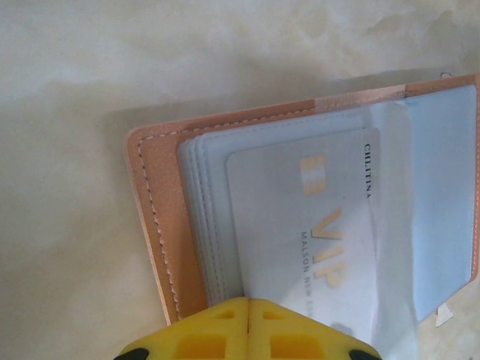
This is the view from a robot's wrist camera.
In the gripper frame, the vertical correction needed to align with the wallet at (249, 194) is 3.4cm up.
Along the tool axis, the pale credit card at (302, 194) sits beyond the tool tip by 1.7cm.
Aligning the TCP with the pale credit card requires a shift to the right.
Measured from the camera, the wallet is 8.8cm away.
